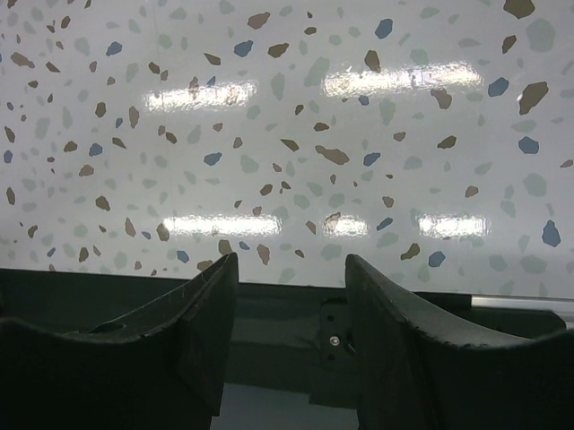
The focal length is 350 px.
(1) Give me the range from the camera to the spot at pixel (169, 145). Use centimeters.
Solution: Around 34.7cm.
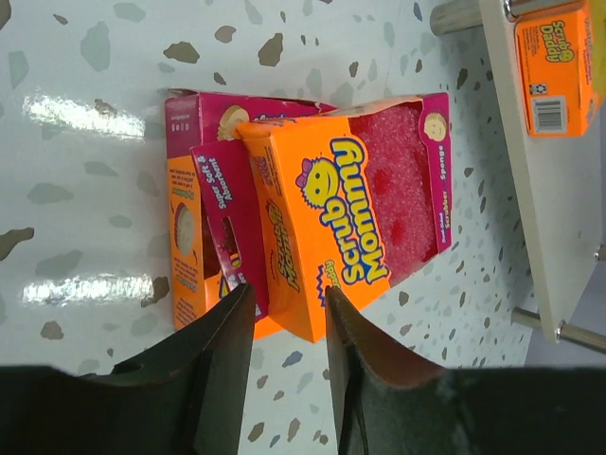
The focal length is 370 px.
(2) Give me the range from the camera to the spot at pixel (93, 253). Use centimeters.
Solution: Around 18.9cm.
